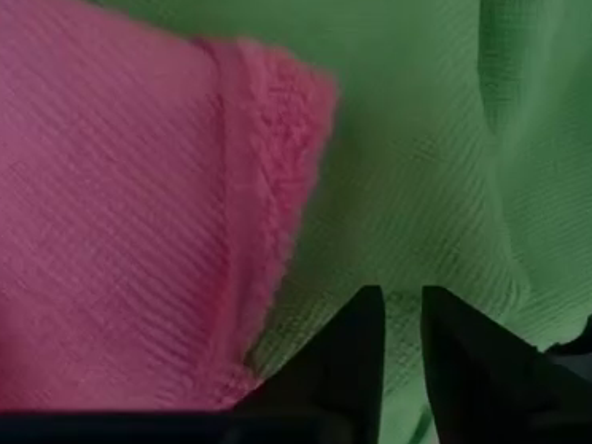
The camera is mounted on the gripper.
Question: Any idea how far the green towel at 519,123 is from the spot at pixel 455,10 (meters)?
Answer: 0.041 meters

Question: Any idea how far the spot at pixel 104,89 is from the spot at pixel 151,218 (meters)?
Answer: 0.023 meters

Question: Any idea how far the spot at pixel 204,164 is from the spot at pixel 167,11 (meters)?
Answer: 0.035 meters

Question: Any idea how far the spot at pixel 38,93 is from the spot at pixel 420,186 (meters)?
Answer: 0.075 meters

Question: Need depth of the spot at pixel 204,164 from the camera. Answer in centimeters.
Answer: 9.5 centimeters

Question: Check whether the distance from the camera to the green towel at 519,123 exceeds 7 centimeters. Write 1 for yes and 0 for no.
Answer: 1

